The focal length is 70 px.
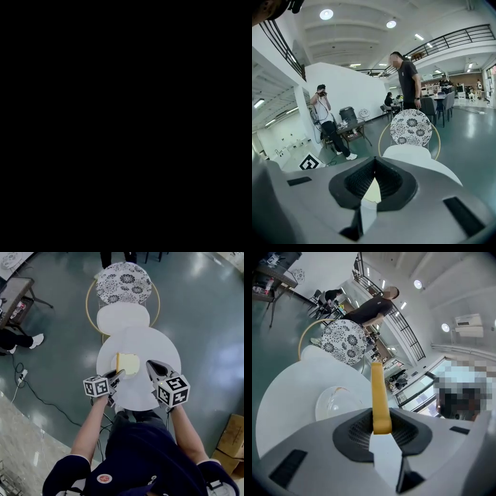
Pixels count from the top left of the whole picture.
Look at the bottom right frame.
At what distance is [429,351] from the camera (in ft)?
15.85

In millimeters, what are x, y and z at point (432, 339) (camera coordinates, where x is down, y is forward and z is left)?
(-2726, 4306, -4562)

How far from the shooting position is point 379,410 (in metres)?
0.09

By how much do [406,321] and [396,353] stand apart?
2.73m

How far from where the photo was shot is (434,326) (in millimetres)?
3702

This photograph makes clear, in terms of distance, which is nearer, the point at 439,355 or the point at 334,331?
the point at 334,331

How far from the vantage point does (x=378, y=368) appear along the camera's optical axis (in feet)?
0.42

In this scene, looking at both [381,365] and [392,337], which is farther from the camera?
[392,337]

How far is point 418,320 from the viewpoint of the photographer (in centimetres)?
386.8

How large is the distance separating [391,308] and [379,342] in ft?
17.54

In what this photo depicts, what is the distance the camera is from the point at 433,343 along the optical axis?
4.45 metres

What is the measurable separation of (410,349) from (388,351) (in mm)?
2018

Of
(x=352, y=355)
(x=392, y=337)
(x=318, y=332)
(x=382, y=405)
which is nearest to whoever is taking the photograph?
(x=382, y=405)

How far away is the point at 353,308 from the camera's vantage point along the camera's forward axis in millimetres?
4763

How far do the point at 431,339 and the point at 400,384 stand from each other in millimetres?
4433

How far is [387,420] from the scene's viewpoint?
8.5cm

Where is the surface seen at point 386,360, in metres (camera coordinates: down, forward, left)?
(-1.257, 6.287, -1.076)
